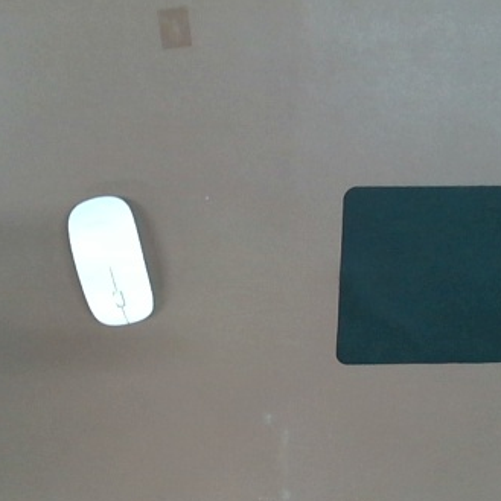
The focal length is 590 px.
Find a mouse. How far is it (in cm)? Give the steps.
Location: (110, 262)
Edges: (94, 199), (125, 324)
Span in pixels = sqrt((125 - 94)^2 + (324 - 199)^2) = 129 px
Actual span ≈ 11.2 cm
Depth = focal length * actual span / span in pixels = 590 * 11.2 / 129 = 51.2 cm
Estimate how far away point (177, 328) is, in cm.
53.8
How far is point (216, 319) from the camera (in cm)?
53.6
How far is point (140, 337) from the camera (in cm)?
54.0
